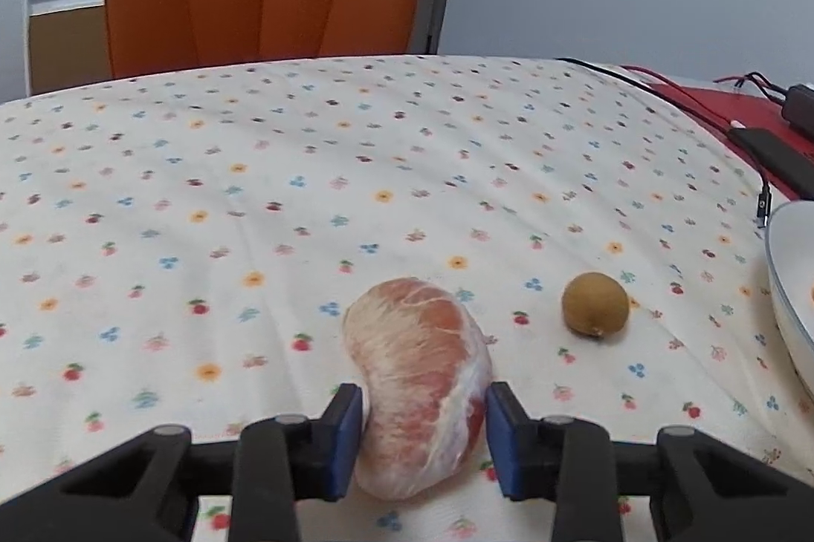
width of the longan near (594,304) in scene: 2.9 cm.
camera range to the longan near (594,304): 21.3 cm.
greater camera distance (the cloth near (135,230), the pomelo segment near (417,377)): The cloth.
